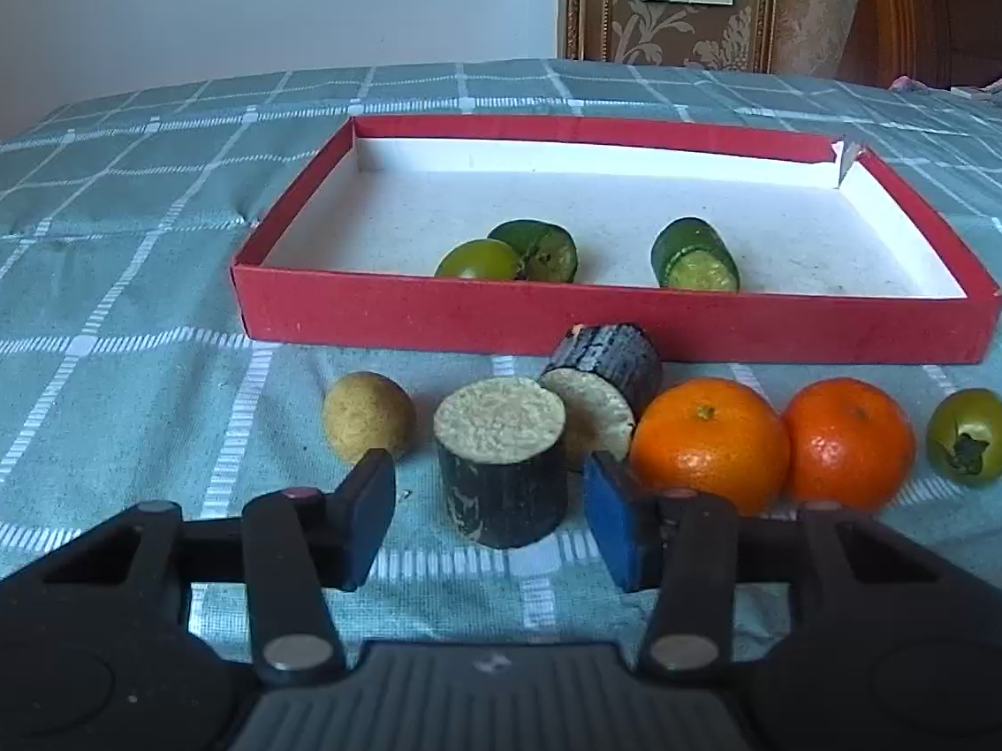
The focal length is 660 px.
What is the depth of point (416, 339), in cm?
23.7
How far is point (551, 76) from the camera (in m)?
0.608
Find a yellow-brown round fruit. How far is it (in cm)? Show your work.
Pixel: (368, 416)
Edge pixels: (321, 420), (416, 412)
Size in pixels = sqrt((416 - 321)**2 + (420 - 412)**2) = 95 px
Physical size ~ 2.8 cm
Depth = focal length * physical size / size in pixels = 660 * 2.8 / 95 = 19.5 cm
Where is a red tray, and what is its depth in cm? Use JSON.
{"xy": [600, 305], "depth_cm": 21.9}
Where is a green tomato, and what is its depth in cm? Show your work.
Pixel: (477, 261)
Edge pixels: (445, 256), (523, 261)
Size in pixels = sqrt((523 - 445)**2 + (261 - 256)**2) = 78 px
Physical size ~ 2.9 cm
Depth = focal length * physical size / size in pixels = 660 * 2.9 / 78 = 24.5 cm
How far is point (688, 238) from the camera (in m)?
0.256
